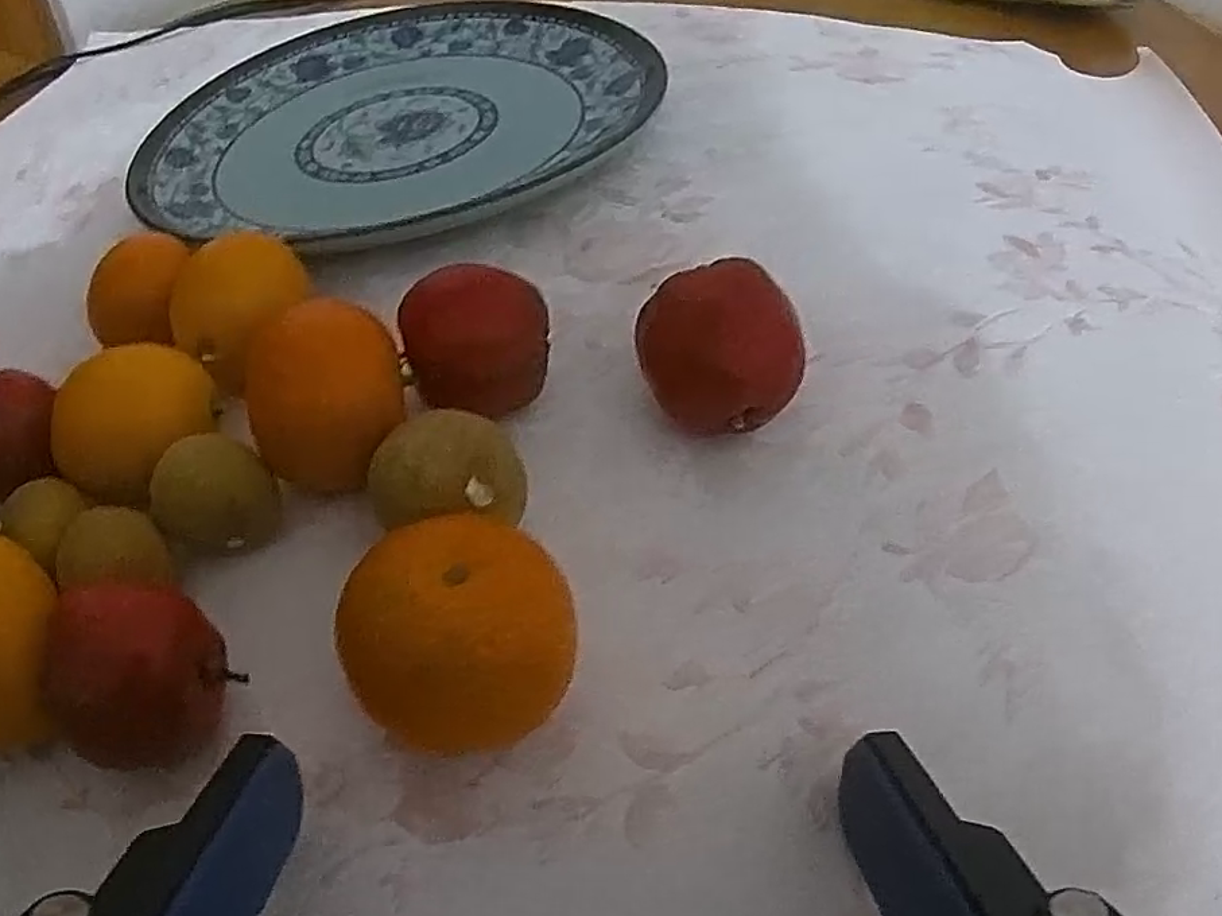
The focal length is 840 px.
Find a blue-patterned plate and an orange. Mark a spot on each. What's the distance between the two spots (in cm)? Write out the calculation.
Blue-patterned plate: at (419, 119), depth ≈ 25.0 cm
Orange: at (456, 636), depth ≈ 10.8 cm
Offset across the image ≈ 15.3 cm
Depth offset = 25.0 - 10.8 = 14.2 cm
Total distance = √(offset across the image² + depth offset²) = √(15.3² + 14.2²) = 20.9 cm
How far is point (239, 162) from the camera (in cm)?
24.3
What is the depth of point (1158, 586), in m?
0.132
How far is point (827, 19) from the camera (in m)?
0.307
